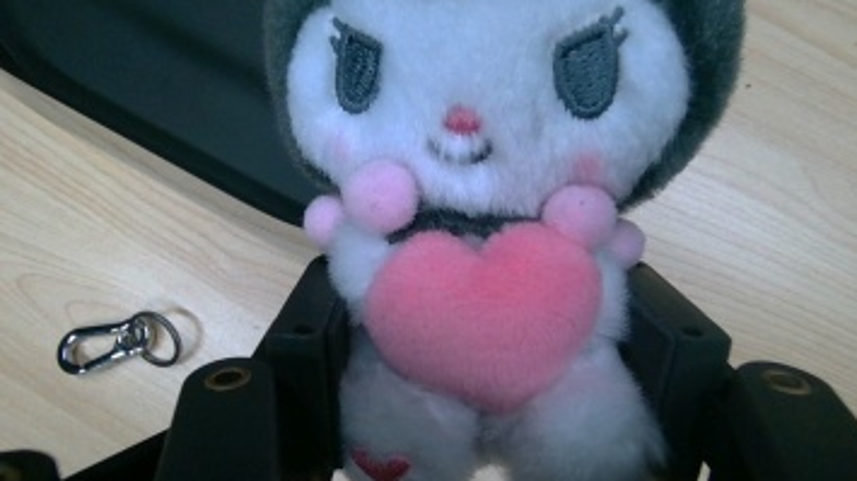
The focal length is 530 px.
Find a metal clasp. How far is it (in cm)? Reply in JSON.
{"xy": [136, 329], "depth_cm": 25.4}
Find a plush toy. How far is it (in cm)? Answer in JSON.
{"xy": [498, 107], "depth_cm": 7.2}
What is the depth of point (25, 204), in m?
0.27
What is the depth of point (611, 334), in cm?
8.6
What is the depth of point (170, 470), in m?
0.06
